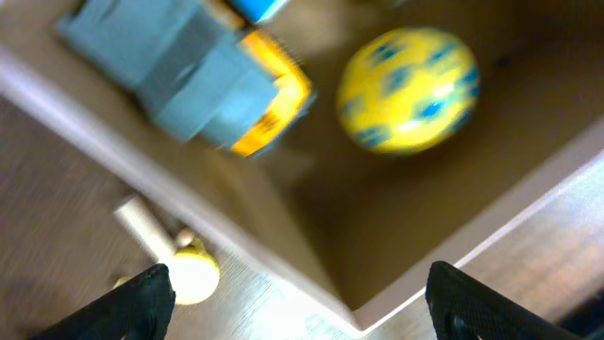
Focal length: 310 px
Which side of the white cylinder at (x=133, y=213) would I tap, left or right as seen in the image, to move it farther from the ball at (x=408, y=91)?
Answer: right
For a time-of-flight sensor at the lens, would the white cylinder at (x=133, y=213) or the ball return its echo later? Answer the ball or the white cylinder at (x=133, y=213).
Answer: the white cylinder
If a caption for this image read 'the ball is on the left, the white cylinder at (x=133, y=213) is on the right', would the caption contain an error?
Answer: yes
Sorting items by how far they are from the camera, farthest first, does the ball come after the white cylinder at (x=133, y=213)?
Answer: yes
